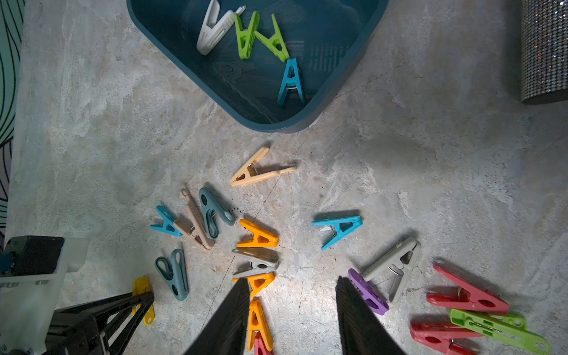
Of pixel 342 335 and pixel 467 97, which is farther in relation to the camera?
pixel 467 97

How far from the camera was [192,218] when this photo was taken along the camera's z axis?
0.775 ft

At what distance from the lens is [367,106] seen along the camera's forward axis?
7.99 inches

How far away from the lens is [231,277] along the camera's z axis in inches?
9.36

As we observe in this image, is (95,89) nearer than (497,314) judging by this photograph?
No

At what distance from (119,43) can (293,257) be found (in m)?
0.367

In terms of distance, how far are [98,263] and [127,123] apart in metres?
0.194

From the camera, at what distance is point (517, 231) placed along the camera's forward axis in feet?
0.557

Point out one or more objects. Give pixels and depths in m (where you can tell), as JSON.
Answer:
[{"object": "dark teal storage box", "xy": [324, 76]}, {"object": "yellow clothespin", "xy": [140, 284], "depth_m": 0.265}]

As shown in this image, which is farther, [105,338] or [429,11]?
[105,338]

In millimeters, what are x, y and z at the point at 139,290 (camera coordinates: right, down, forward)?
(-195, 142, 263)

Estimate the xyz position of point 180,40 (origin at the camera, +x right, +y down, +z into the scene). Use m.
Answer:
(-0.134, -0.159, 0.252)

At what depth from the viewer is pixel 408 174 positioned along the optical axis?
0.631 ft

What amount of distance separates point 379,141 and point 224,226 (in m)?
0.194

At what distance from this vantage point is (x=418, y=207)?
0.189 m

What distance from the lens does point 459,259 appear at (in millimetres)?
180

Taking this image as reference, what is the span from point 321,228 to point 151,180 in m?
0.231

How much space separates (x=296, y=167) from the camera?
0.715ft
